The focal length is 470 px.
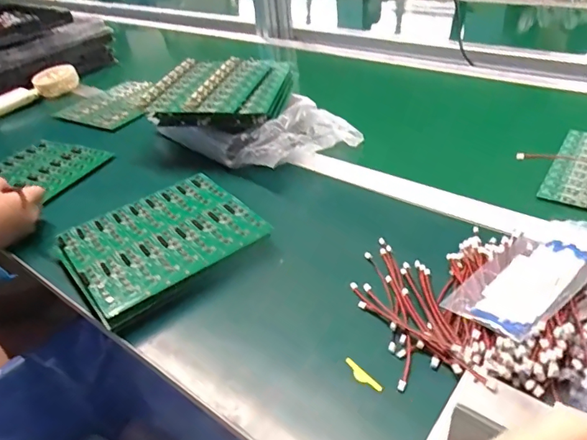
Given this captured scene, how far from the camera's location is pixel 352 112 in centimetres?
133.5

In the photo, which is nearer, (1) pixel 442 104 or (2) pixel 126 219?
(2) pixel 126 219

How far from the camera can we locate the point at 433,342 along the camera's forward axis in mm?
412

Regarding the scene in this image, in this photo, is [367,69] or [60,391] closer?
[60,391]

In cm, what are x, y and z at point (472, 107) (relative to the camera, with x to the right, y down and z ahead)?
(51.5, -32.4, 134.8)

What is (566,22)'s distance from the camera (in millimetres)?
1255

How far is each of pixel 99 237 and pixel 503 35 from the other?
1.324 m

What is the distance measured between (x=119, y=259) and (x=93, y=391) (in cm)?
29.9

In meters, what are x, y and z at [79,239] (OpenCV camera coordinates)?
(-0.240, 0.022, 0.529)

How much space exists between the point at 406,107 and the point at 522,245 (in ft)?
3.186

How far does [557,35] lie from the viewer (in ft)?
4.388

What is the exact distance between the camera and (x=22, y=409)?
62.2 cm

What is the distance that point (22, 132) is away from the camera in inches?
39.40

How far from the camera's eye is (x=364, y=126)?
1.373 metres

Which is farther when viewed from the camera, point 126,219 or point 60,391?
point 60,391

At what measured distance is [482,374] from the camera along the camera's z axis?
379 millimetres

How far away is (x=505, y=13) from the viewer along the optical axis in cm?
135.3

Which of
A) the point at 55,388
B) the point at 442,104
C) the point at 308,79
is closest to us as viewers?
the point at 55,388

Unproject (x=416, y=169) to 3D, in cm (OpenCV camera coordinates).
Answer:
(38.2, -15.5, 145.5)

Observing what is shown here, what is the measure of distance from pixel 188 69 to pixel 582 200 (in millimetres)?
608

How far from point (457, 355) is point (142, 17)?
6.023 feet

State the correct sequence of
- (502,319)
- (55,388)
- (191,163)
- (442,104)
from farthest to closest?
(442,104) > (191,163) > (55,388) > (502,319)

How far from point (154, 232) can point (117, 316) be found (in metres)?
0.121
